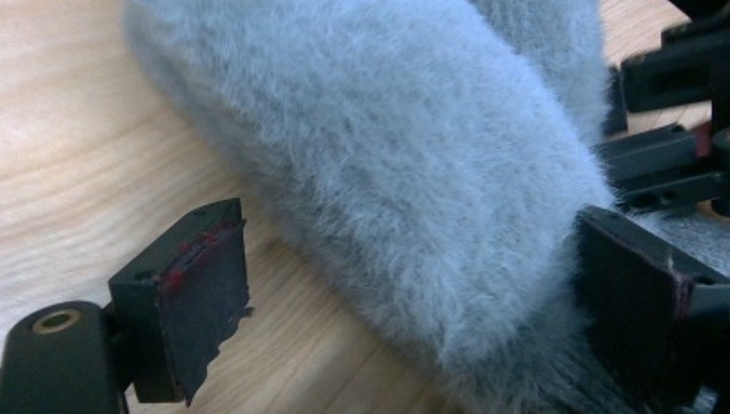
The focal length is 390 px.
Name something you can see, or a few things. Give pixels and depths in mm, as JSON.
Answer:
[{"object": "towel", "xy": [404, 166], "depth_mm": 86}]

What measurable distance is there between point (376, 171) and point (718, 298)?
6.2 cm

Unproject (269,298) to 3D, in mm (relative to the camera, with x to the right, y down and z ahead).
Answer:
(-26, 25, 106)

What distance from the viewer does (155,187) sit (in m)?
0.110

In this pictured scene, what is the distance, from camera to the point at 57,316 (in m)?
0.061

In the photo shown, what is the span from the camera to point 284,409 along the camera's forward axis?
94 millimetres

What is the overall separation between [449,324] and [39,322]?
75 mm

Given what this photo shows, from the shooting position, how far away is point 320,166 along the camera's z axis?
86mm

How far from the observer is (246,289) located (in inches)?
3.90

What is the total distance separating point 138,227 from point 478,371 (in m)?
0.093

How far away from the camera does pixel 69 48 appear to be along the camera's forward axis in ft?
0.405

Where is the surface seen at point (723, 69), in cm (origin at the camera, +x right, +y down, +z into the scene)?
(10.0, -3.8, 11.1)

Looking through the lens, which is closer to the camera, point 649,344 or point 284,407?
point 649,344

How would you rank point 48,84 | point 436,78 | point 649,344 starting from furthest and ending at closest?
point 48,84 > point 436,78 > point 649,344

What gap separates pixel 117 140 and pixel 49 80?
2.9 centimetres

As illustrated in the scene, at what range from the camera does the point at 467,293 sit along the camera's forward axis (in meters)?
0.086

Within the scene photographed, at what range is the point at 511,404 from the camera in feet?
0.286

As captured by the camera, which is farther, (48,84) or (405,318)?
(48,84)
